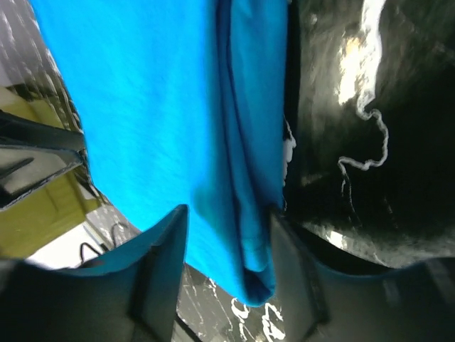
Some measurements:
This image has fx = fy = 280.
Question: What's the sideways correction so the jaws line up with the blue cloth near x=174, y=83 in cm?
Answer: left 2.2

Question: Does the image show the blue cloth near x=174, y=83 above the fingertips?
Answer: yes

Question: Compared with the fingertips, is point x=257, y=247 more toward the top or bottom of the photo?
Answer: bottom

